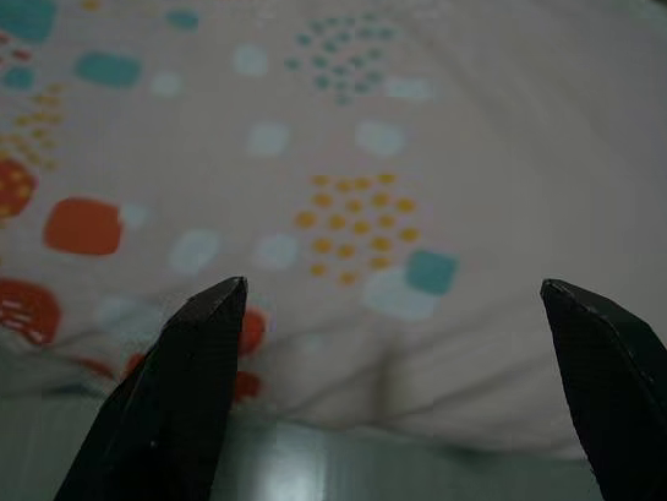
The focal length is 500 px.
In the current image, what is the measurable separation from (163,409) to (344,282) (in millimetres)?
179

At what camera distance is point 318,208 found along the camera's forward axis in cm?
25.3

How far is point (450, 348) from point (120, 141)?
7.59 inches

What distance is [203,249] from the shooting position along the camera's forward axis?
239mm

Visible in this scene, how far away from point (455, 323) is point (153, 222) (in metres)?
0.16

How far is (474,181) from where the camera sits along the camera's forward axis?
0.28 metres

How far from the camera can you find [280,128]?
259 millimetres

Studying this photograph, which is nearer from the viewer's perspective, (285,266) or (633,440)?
(633,440)

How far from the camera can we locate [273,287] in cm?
24.2

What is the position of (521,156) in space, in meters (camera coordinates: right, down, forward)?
(0.114, -0.057, 0.293)

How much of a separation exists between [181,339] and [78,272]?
173 mm

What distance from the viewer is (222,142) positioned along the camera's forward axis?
0.25 meters

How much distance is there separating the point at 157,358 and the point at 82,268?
17.4 cm

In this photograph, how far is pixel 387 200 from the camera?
0.860 ft

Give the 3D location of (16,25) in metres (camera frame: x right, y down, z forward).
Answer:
(-0.155, -0.110, 0.245)

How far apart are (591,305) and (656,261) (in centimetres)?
26.0

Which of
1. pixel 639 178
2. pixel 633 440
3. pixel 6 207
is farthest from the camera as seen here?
pixel 639 178

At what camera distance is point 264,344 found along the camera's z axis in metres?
0.24

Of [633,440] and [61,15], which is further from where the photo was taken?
[61,15]

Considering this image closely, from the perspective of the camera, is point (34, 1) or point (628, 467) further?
point (34, 1)

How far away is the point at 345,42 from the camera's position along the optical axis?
282 millimetres

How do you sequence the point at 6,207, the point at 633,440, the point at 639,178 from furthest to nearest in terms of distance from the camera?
the point at 639,178
the point at 6,207
the point at 633,440

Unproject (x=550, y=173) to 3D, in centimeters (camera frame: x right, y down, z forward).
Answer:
(13.2, -4.7, 29.6)
